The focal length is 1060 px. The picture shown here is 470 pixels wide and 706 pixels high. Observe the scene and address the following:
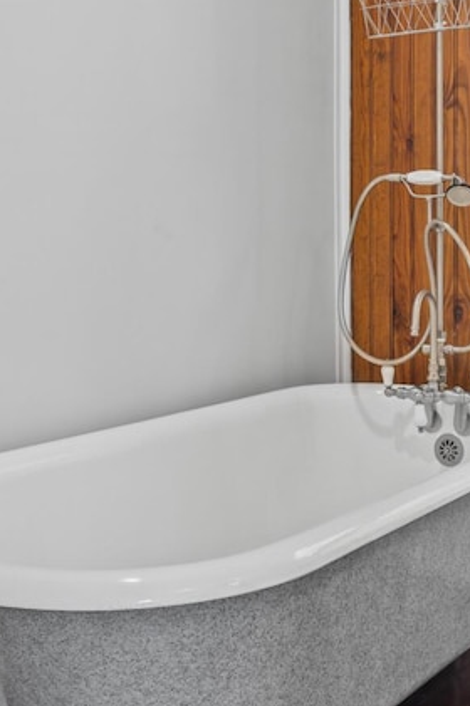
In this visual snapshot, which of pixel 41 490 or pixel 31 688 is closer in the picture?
pixel 31 688

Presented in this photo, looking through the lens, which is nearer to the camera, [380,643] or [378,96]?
[380,643]

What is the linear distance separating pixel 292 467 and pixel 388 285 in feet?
2.20

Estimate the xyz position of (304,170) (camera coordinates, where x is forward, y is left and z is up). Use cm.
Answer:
(295, -20, 52)

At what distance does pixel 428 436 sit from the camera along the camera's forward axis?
256 cm

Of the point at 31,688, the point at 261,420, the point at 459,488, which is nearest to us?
the point at 31,688

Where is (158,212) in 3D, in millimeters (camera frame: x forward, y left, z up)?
(2493, 180, 334)

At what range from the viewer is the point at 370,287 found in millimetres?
3085

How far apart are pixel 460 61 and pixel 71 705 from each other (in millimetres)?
1948

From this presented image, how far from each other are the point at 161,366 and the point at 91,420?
0.80 ft

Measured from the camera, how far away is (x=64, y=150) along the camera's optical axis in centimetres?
225

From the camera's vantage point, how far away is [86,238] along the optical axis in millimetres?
2323

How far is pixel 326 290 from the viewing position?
308 centimetres

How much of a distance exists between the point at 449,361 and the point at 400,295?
0.24m

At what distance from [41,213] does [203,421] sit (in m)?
0.60

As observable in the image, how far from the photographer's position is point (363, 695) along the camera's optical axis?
1792 mm

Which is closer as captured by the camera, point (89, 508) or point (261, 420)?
point (89, 508)

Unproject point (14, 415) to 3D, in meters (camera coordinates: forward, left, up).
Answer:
(2.21, 0.44, -0.12)

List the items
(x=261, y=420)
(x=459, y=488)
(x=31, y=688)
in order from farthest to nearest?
(x=261, y=420) → (x=459, y=488) → (x=31, y=688)

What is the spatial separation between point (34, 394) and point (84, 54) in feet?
2.41

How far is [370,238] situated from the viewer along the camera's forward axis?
121 inches

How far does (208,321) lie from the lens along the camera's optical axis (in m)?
2.67

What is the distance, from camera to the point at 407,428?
2601mm
